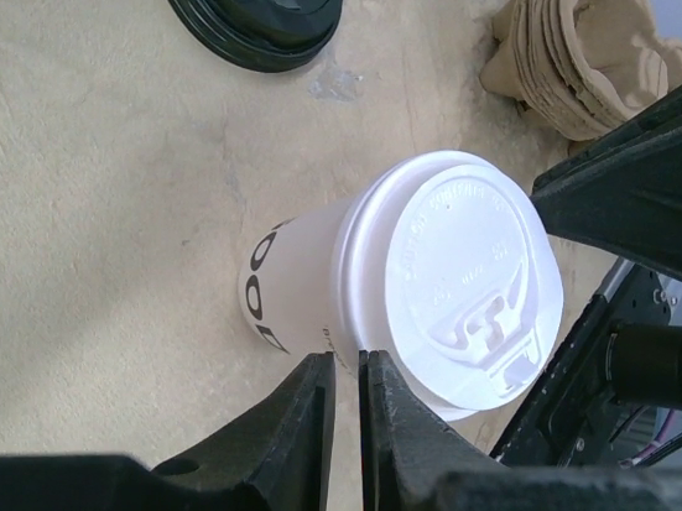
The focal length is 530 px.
<question>What's farther from the viewpoint: the spot at pixel (x=6, y=406) or the spot at pixel (x=472, y=262)?</question>
<answer>the spot at pixel (x=6, y=406)</answer>
<question>What's farther from the viewpoint: the spot at pixel (x=654, y=32) or the spot at pixel (x=27, y=406)?</question>
<answer>the spot at pixel (x=654, y=32)</answer>
<question>What's farther from the viewpoint: the spot at pixel (x=25, y=163) or the spot at pixel (x=488, y=71)?</question>
<answer>the spot at pixel (x=488, y=71)</answer>
<question>Where along the depth axis is the spot at pixel (x=114, y=40), counting from the camera?</question>
<answer>22.7 cm</answer>
